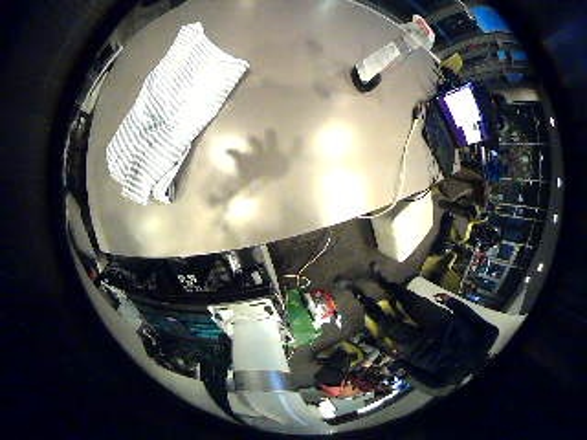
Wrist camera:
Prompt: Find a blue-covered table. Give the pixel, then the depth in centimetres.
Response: I can't answer that: there isn't a blue-covered table in the photo.

Prompt: Quick one: depth of the point at (309, 182)?
Response: 27 cm.

